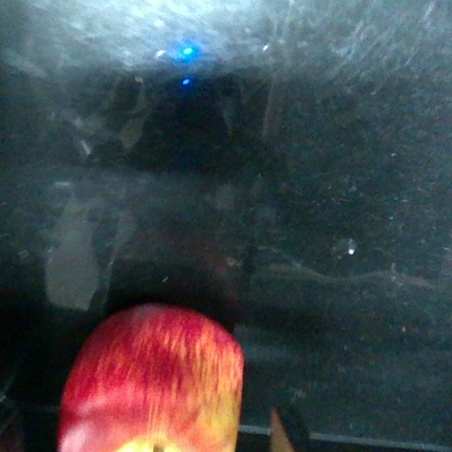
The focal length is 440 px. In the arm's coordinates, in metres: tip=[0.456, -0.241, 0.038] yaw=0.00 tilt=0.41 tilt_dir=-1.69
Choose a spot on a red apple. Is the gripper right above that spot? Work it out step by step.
Red apple: pixel (151, 423)
Where the gripper would land: (149, 418)
Gap right in the image: about 0.002 m
Gap up in the image: about 0.014 m
Image right, in the arm's axes = (cos(yaw), sin(yaw)) = (cos(0.00), sin(0.00)) = (1.000, 0.000)
Image up, in the arm's axes = (-sin(yaw), cos(yaw)) = (0.000, 1.000)
Move = gap right * image right + gap up * image up = 0.002 * (1.000, 0.000) + 0.014 * (0.000, 1.000) = (0.002, 0.014) m
New position = tip + move = (0.456, -0.241) + (0.002, 0.014) = (0.458, -0.227) m
Length of the move = sqrt(0.002^2 + 0.014^2) = 0.014 m
Lined up (within 0.02 m)? 0.014 < 0.02, so yes
